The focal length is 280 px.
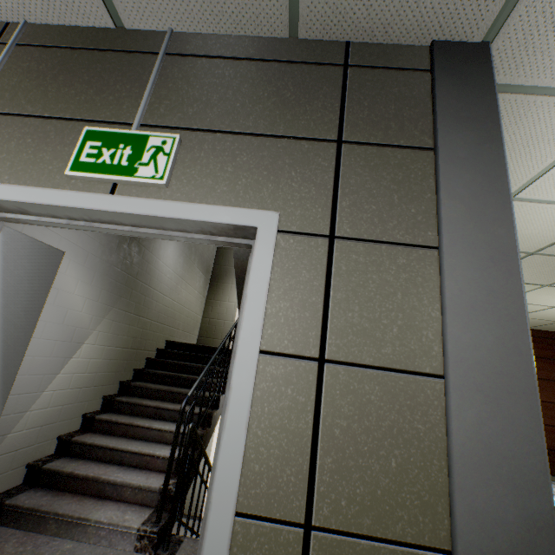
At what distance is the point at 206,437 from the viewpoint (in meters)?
3.44

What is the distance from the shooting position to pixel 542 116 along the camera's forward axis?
1.77 metres

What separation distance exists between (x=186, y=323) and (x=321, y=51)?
580 centimetres

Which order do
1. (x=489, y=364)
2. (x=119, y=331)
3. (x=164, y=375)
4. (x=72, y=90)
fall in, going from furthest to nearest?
(x=164, y=375) > (x=119, y=331) > (x=72, y=90) > (x=489, y=364)

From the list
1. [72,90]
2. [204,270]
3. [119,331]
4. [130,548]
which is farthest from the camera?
[204,270]

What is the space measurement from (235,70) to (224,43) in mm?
221

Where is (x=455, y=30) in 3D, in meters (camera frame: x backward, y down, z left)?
(-1.40, -1.25, -0.90)

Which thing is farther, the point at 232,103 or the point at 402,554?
the point at 232,103

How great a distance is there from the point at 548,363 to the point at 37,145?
983 cm

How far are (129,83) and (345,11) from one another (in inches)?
46.0

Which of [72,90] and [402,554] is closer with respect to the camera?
[402,554]

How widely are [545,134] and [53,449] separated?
5200mm

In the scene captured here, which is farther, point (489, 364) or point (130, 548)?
point (130, 548)

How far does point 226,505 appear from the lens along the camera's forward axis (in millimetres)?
849

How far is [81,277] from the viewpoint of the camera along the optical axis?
3082 millimetres

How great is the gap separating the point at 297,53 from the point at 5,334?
2.20 metres

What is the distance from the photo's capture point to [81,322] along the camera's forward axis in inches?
125

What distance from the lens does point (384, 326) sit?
3.42 ft

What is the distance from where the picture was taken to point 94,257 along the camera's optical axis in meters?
3.24

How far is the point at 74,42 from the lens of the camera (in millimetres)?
1581

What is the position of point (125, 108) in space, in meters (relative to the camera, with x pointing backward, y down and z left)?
(-1.42, -0.86, 0.78)

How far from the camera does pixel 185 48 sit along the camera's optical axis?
154 centimetres

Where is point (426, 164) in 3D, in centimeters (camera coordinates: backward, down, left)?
(-126, -51, -67)
